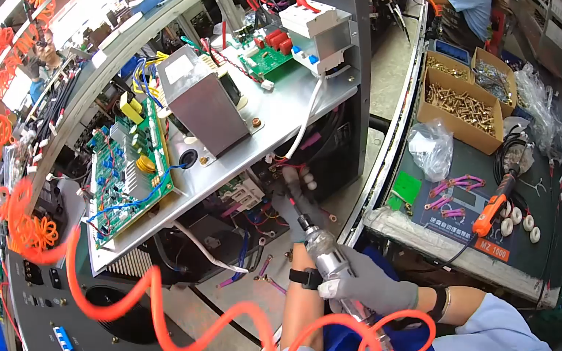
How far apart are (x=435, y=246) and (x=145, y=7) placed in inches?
42.65

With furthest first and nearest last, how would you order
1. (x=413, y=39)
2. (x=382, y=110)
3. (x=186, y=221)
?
(x=413, y=39), (x=382, y=110), (x=186, y=221)

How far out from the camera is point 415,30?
2.286 ft

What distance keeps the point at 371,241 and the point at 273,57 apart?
495 millimetres

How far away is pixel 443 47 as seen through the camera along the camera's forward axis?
1.838 ft

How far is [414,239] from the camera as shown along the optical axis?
15.72 inches

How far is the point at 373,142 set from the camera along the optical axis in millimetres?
549

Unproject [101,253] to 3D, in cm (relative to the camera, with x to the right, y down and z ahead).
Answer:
(-28.5, 13.2, 25.8)

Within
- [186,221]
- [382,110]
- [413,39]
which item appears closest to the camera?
[186,221]

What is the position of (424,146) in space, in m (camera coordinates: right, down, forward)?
(0.348, -0.065, 0.461)

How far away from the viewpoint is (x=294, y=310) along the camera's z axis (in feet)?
1.042

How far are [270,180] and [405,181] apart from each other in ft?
1.013

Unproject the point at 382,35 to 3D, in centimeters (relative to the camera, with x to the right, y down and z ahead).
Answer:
(43.4, -57.9, 73.8)

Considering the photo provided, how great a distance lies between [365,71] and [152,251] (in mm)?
558

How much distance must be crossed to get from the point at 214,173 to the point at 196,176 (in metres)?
0.026

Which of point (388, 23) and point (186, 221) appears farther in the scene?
point (388, 23)

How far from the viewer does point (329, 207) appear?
0.502m

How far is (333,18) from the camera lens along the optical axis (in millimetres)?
193

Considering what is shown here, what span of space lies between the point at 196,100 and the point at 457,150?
0.588 metres

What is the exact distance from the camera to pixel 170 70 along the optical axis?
212mm

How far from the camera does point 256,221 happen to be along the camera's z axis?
469 millimetres

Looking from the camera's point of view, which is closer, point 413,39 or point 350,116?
point 350,116
